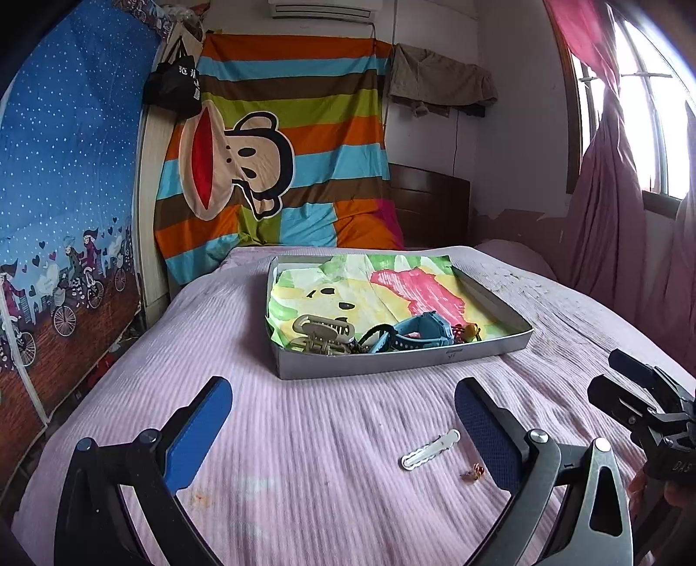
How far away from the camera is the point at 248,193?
3.965 feet

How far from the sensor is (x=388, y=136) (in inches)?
59.56

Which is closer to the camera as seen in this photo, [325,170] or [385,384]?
[385,384]

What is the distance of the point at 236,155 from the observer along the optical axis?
1.193 metres

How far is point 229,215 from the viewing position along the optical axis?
3.716 ft

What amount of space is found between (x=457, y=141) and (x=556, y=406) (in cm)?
192.2

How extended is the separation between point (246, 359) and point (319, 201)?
125.0 centimetres

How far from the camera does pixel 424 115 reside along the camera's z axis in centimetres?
140.2

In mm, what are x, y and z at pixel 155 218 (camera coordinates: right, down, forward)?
(-946, -429, 1052)

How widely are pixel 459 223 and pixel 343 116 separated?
41.81 inches

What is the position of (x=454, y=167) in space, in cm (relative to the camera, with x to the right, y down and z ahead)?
(77.3, -95.6, 159.2)

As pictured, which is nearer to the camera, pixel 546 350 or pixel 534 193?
pixel 546 350

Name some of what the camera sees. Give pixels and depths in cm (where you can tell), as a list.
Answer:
- pink bedspread (331, 457): 16.3 cm
- black braided band (374, 338)
- blue watch (420, 331): 30.6 cm
- white snap hair clip (433, 447): 18.2 cm
- shallow grey tray (392, 364): 25.7 cm

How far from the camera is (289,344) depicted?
27.2cm

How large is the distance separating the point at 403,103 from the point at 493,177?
2.571ft

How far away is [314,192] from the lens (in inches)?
52.81

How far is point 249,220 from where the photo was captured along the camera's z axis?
1.213m

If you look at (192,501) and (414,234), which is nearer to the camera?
(192,501)
